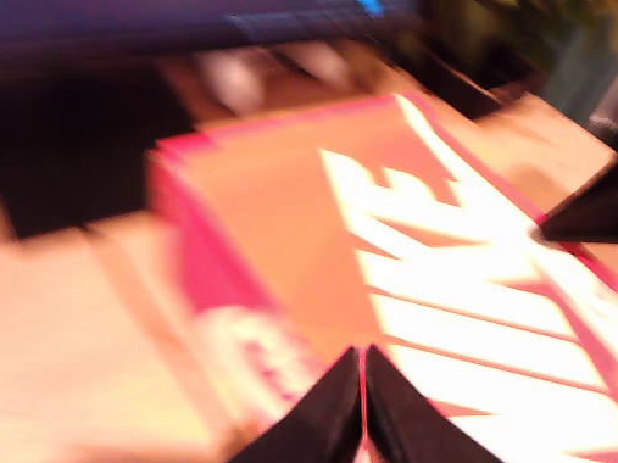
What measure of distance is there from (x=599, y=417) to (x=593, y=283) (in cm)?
9.7

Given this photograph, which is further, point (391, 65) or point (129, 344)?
point (391, 65)

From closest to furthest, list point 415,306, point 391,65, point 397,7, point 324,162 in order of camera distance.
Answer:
point 415,306
point 324,162
point 397,7
point 391,65

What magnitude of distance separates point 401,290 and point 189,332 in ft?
0.541

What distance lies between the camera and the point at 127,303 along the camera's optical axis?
39.9 cm

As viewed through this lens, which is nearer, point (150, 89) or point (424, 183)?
point (424, 183)

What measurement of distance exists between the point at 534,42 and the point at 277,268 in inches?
21.90

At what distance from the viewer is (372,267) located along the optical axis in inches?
12.41

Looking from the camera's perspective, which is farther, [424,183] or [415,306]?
[424,183]

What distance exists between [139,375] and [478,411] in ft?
0.714

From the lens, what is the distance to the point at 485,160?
0.606m

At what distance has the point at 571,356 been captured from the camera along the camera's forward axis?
296 mm

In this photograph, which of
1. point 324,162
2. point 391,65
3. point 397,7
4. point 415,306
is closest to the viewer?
point 415,306

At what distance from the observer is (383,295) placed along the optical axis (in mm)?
302

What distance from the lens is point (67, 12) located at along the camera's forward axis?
13.90 inches

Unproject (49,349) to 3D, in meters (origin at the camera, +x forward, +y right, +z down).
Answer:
(0.367, -0.166, 0.076)

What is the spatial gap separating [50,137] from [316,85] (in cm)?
28.4

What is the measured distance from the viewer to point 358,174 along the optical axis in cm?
36.9

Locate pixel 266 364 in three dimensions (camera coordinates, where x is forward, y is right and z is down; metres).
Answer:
(0.325, -0.025, 0.079)

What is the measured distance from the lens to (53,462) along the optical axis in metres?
0.322

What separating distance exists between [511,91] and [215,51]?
1.319 ft

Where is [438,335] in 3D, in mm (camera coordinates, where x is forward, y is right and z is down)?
(290, 69, 56)

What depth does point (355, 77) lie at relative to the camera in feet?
2.135
